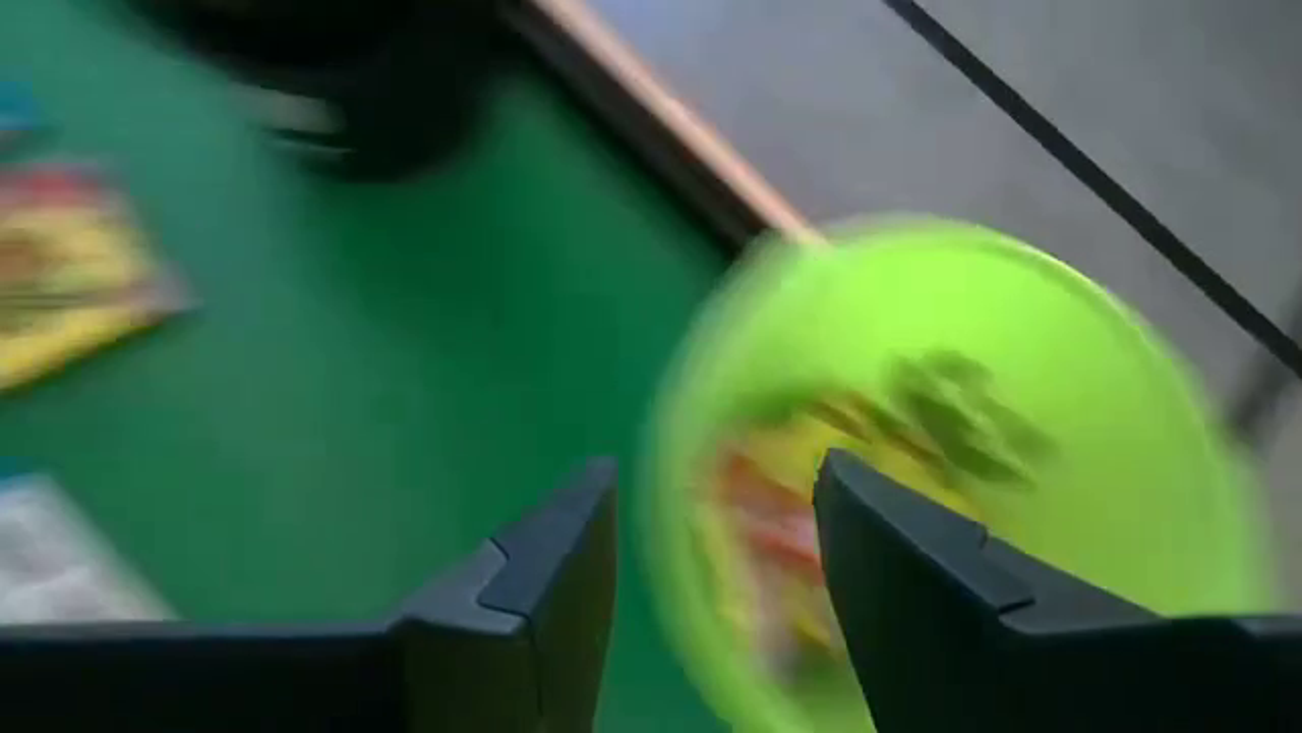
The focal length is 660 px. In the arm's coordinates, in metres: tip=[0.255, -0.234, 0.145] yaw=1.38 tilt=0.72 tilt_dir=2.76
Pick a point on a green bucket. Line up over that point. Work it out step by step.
Green bucket: at (957, 448)
Spot straight below the gripper: (664, 521)
Error right in the image ≈ 0.123 m
Error up in the image ≈ 0.036 m
Image right, in the arm's axes = (cos(yaw), sin(yaw)) = (cos(1.38), sin(1.38)) = (0.190, 0.982)
Image up, in the arm's axes = (-sin(yaw), cos(yaw)) = (-0.982, 0.190)
Move = error right × image right + error up × image up = 0.123 × (0.190, 0.982) + 0.036 × (-0.982, 0.190) = (-0.012, 0.128) m
Target = tip + move = (0.255, -0.234) + (-0.012, 0.128) = (0.243, -0.106) m
Length of the move = √((-0.012)² + 0.128²) = 0.129 m
Lined up before moving (within 0.02 m)? 0.129 ≥ 0.02, so no
